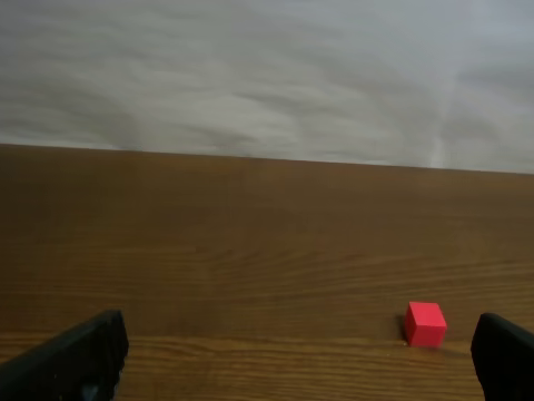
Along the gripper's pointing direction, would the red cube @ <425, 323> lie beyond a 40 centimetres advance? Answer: No.
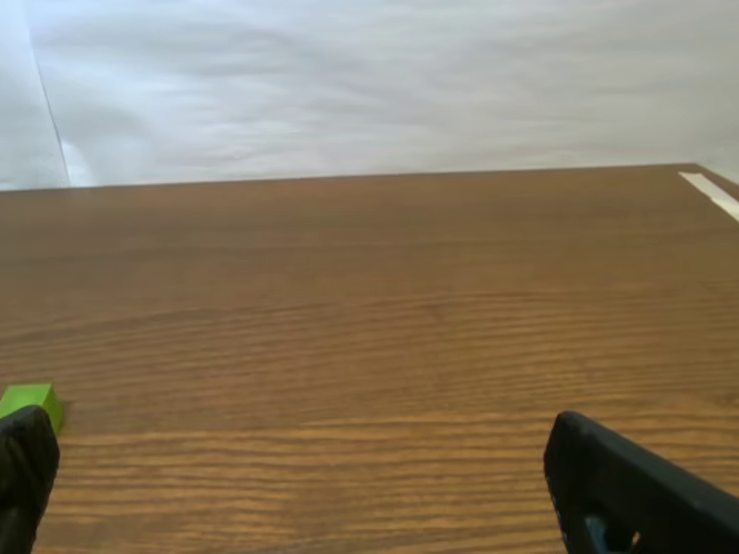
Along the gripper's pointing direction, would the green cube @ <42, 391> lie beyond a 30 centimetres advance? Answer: No.
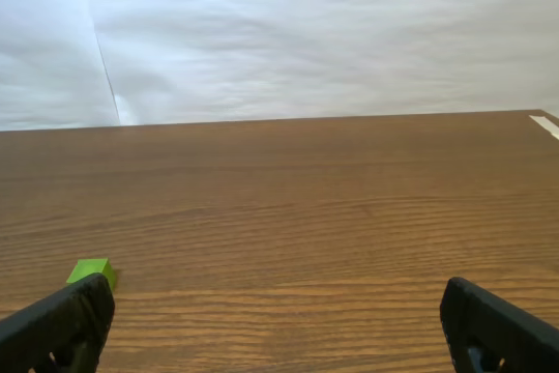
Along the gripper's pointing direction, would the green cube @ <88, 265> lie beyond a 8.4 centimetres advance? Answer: Yes.
